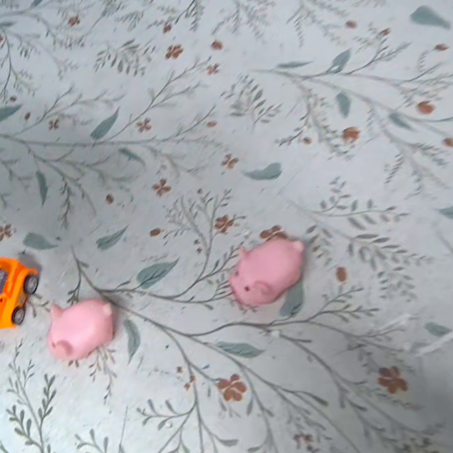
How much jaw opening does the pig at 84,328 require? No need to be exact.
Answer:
I'd put it at 4 cm.
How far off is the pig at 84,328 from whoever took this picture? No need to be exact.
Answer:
The camera is 28 cm from the pig at 84,328.
